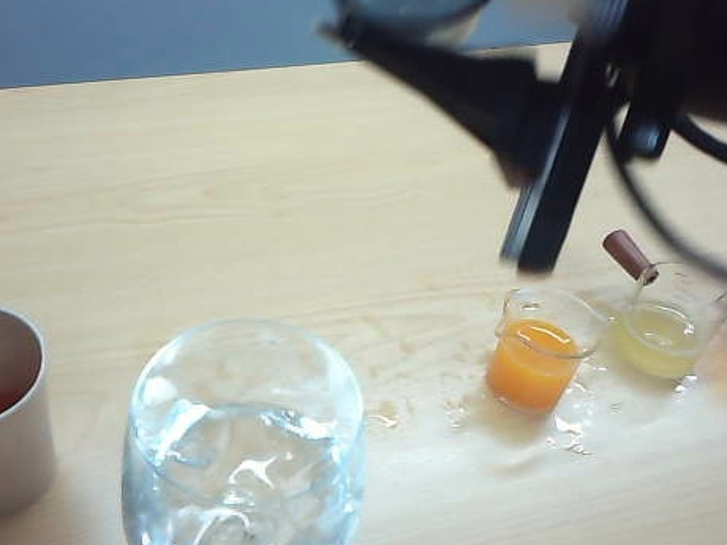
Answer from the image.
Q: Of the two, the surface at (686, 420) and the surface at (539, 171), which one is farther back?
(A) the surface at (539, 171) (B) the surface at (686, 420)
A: (B) the surface at (686, 420)
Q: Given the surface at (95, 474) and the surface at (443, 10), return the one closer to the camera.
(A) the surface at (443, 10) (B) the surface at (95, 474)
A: (A) the surface at (443, 10)
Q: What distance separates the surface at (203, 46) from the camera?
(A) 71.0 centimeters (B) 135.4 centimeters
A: (A) 71.0 centimeters
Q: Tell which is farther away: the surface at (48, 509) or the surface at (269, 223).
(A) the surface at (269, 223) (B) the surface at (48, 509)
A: (A) the surface at (269, 223)
